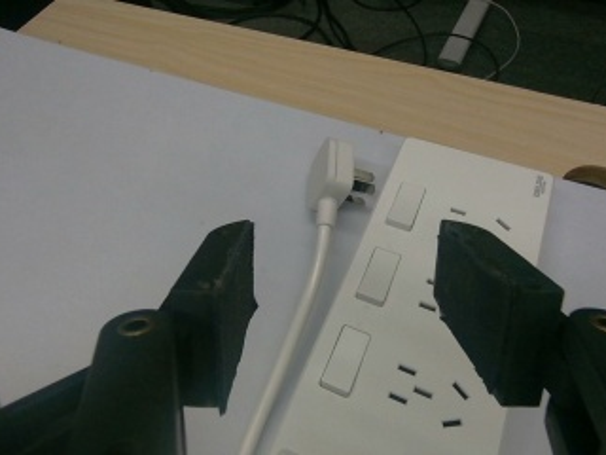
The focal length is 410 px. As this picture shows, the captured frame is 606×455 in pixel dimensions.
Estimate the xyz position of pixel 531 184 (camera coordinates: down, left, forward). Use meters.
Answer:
(-0.023, -0.125, 0.222)

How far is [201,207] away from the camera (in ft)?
0.874

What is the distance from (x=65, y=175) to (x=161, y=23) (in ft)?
0.691

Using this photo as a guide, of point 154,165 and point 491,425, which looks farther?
point 154,165

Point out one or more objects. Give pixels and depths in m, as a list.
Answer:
- plug (332, 171): 0.228 m

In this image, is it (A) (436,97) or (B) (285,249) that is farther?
(A) (436,97)

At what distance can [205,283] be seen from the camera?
2.88 inches

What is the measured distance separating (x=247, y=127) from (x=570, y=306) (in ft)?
0.753

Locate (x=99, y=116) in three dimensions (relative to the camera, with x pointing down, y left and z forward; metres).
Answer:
(-0.086, 0.158, 0.319)

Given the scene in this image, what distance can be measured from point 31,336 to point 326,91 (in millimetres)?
266

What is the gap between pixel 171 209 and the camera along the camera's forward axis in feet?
0.878

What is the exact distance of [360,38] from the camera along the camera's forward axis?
1.319 meters

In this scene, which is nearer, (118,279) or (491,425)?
(491,425)

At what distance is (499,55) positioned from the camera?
3.959 ft

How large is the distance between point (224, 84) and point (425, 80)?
168 millimetres

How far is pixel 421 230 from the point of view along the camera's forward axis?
21.5 cm

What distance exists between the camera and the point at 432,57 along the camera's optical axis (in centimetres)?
124.0

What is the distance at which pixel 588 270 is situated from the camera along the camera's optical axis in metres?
0.219
